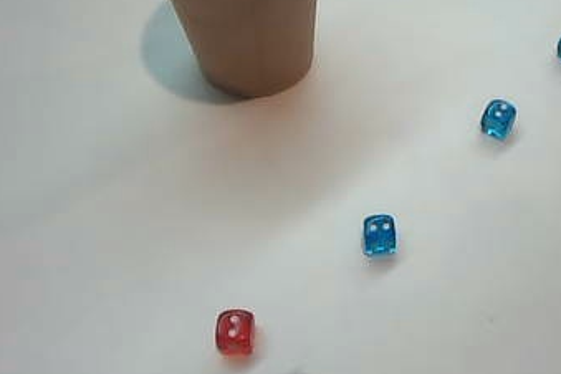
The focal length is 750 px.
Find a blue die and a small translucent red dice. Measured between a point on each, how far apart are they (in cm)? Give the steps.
Blue die: pixel (381, 237), depth ≈ 27.5 cm
Small translucent red dice: pixel (234, 335), depth ≈ 25.1 cm
Difference in the image plane ≈ 5.7 cm
Depth difference = 27.5 - 25.1 = 2.4 cm
Distance = √(difference in the image plane² + depth difference²) = √(5.7² + 2.4²) = 6.2 cm
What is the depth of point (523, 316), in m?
0.268
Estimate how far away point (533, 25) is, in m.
0.357
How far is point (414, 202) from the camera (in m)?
0.296
